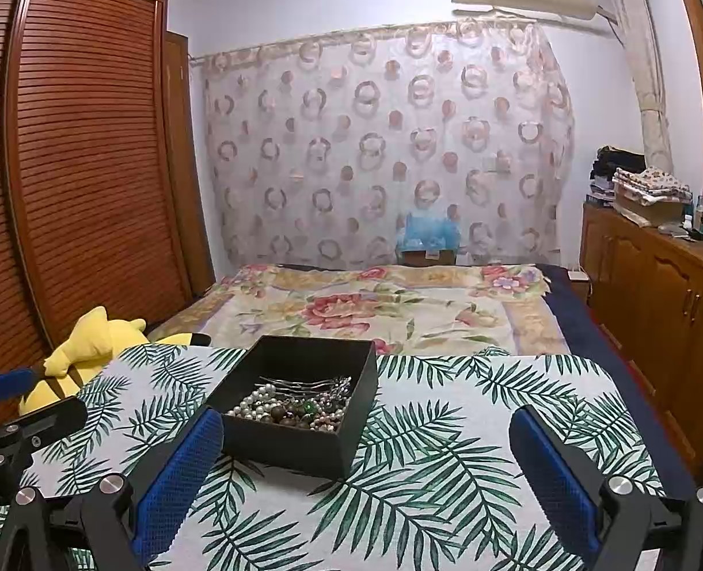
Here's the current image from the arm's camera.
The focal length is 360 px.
[request] Which is at less depth: pixel [336, 347] or pixel [542, 179]? Reply in plain English.
[reply] That would be pixel [336, 347].
[request] Depth of pixel [352, 506] from the viewer? Reply in plain English.
[reply] Pixel [352, 506] sits about 23.2 centimeters away.
[request] Is pixel [117, 350] nearer than 200 centimeters to the camera or not?
[reply] yes
